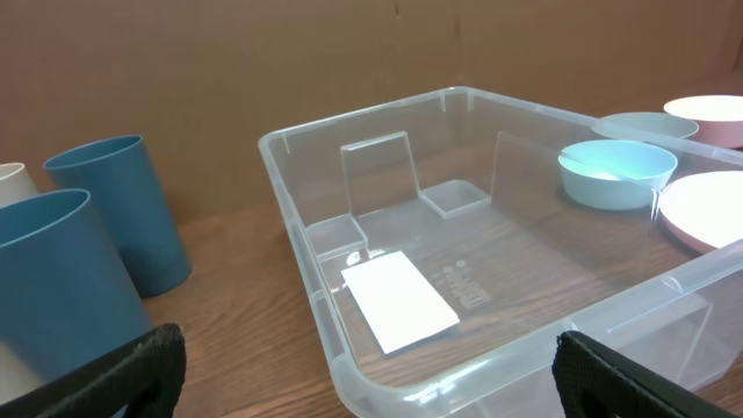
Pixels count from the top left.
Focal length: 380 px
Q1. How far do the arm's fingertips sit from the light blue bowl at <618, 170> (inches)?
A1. 12.5

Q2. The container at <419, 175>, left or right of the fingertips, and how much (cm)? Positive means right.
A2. 6.3

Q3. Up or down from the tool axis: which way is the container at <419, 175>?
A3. down

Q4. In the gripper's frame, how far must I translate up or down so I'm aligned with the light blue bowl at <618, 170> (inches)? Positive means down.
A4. 1.5

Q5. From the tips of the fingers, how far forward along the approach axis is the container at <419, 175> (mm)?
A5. 409

